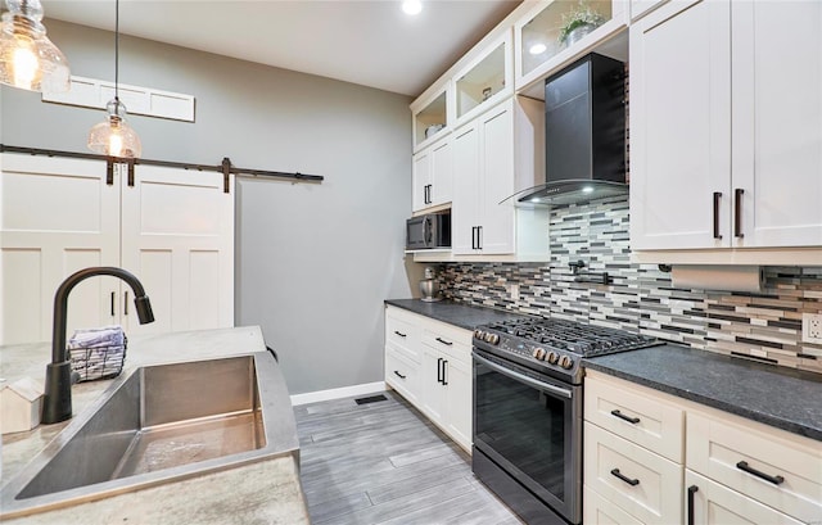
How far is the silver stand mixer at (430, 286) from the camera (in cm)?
367.0
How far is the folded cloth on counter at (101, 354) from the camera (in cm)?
127.1
